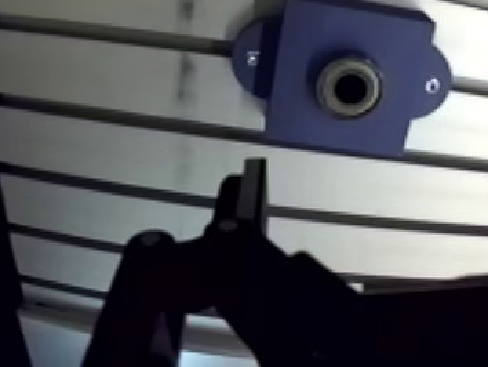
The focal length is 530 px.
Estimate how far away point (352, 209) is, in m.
0.33
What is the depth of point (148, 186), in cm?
31.6
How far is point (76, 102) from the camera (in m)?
0.29
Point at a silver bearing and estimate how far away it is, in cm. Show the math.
Location: (350, 76)
Endpoints: (316, 88), (381, 88)
Apparent size = 381 - 316 = 65 px
Real size ~ 3.2 cm
Depth = focal length * real size / apparent size = 530 * 3.2 / 65 = 26.1 cm
